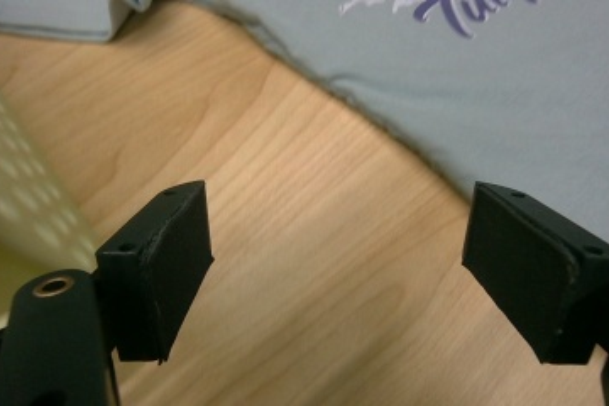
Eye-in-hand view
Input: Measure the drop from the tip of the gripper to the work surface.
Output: Roughly 3.5 centimetres.
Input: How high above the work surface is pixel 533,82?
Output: Roughly 0.0 centimetres.
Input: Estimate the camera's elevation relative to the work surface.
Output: Roughly 13.5 centimetres.
